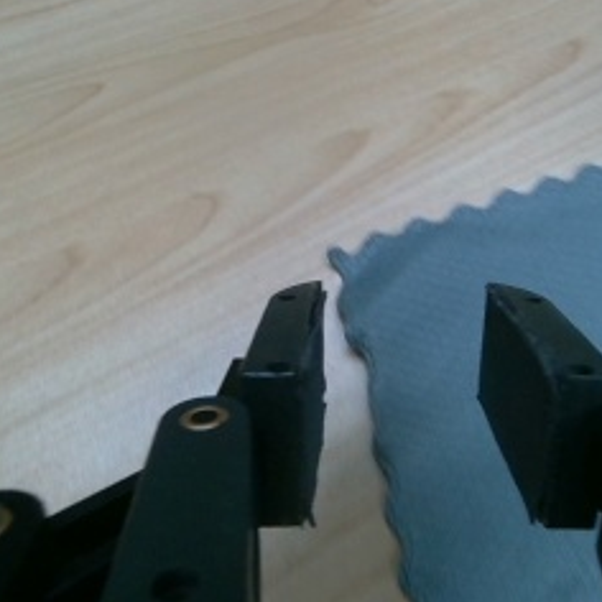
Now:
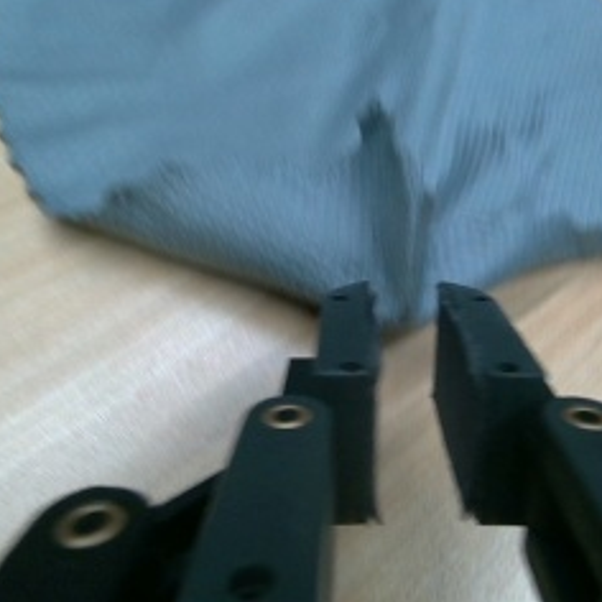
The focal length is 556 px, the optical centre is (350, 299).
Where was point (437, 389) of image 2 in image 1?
on the gripper
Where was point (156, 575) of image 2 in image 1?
on the gripper
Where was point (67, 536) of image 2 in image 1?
on the gripper
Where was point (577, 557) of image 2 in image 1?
on the gripper
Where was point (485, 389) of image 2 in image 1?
on the gripper
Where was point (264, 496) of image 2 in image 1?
on the gripper
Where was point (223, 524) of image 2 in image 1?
on the gripper
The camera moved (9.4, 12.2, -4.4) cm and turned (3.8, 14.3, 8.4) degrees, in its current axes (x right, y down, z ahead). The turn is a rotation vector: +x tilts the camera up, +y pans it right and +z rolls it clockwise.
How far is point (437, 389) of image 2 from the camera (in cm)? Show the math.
Same point in image 1: it moves with the camera, so can't triangulate
Depth ≈ 9.9 cm
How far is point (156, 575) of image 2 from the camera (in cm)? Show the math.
Same point in image 1: it moves with the camera, so can't triangulate
Depth ≈ 5.9 cm
